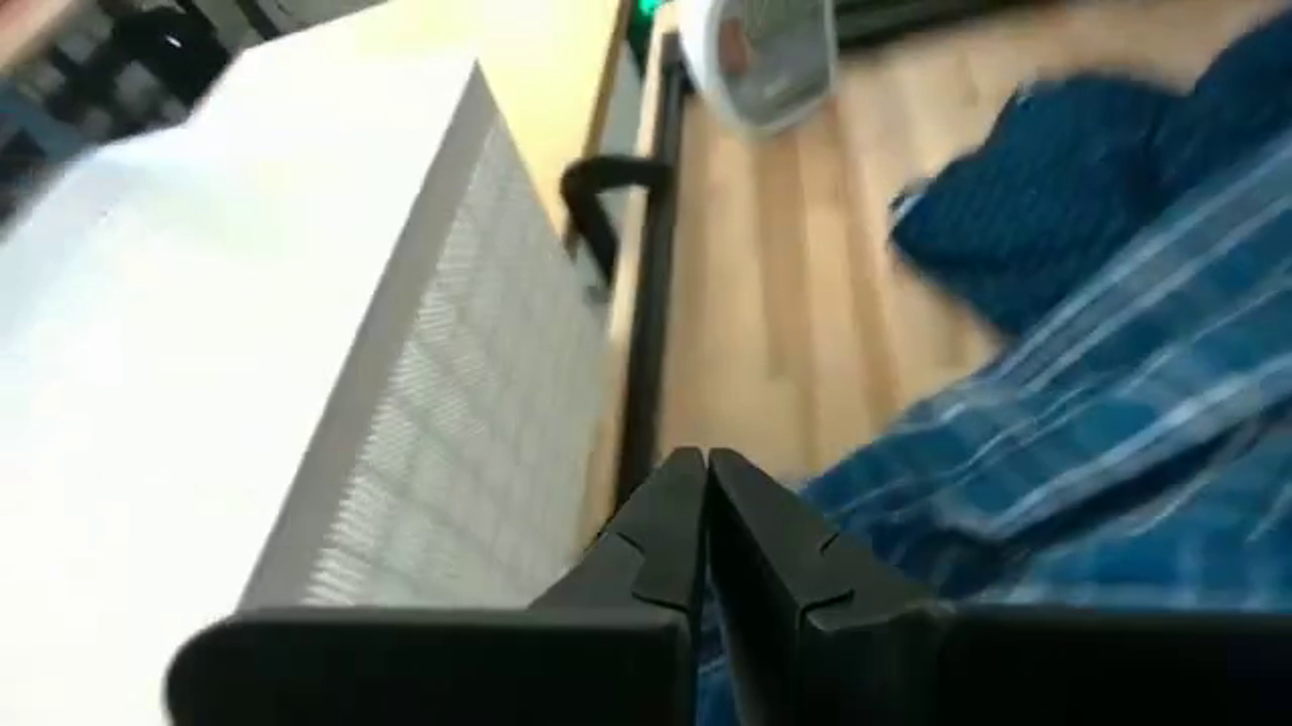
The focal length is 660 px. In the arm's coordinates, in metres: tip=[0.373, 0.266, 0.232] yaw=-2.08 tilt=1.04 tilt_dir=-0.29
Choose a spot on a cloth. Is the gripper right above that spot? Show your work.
Cloth: at (949, 513)
Spot straight below the gripper: (866, 716)
Offset right in the picture ≈ 0.052 m
Offset up in the picture ≈ 0.065 m
Picture right, in the arm's axes = (cos(yaw), sin(yaw)) = (cos(-2.08), sin(-2.08)) = (-0.487, -0.873)
Picture up, in the arm's axes = (-sin(yaw), cos(yaw)) = (0.873, -0.487)
Move = offset right × picture right + offset up × picture up = 0.052 × (-0.487, -0.873) + 0.065 × (0.873, -0.487) = (0.031, -0.077) m
New position = tip + move = (0.373, 0.266) + (0.031, -0.077) = (0.404, 0.189) m
Length of the move = √(0.031² + (-0.077)²) = 0.083 m
Lined up (within 0.02 m)? 0.083 ≥ 0.02, so no
